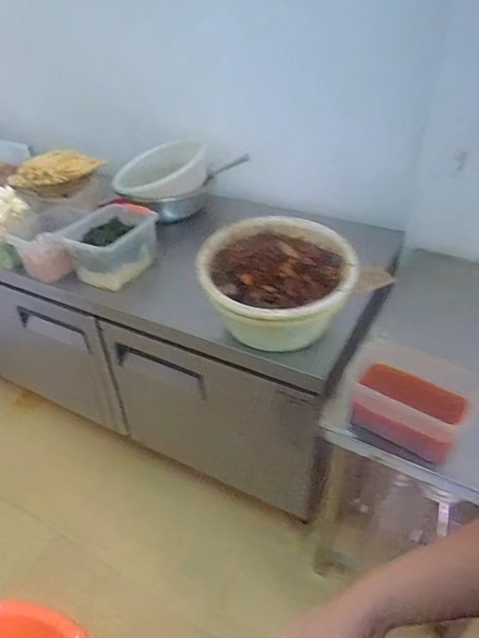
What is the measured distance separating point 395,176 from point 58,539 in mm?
1456

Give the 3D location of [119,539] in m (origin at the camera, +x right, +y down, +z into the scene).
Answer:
(-0.366, 0.673, 1.416)

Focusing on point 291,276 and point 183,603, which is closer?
point 291,276

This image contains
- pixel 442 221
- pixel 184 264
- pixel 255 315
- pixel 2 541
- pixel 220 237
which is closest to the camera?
pixel 255 315

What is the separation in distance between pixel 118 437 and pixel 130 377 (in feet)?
1.31

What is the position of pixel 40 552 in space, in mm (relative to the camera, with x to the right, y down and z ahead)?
(-632, 740, 1470)

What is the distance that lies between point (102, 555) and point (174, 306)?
79.2 centimetres

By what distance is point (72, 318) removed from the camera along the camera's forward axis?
1339 millimetres

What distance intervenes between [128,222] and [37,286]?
32.5 centimetres

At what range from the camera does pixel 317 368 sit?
98.9 cm

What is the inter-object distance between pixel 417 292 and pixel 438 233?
205mm

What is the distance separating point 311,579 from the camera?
129.4cm

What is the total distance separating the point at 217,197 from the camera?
1462mm

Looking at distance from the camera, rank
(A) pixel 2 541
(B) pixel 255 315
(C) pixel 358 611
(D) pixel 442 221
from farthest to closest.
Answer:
(A) pixel 2 541
(D) pixel 442 221
(B) pixel 255 315
(C) pixel 358 611

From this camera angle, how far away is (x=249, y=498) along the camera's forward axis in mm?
1416

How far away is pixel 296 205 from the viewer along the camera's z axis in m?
1.43

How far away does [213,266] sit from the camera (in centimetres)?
97.9

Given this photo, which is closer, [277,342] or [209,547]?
[277,342]

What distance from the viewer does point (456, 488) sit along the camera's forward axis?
0.79 m

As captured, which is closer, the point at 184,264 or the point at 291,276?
the point at 291,276

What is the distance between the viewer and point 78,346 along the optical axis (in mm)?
1396

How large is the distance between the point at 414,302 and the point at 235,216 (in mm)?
672

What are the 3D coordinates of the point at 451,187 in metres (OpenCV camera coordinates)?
(0.492, -0.304, 1.074)
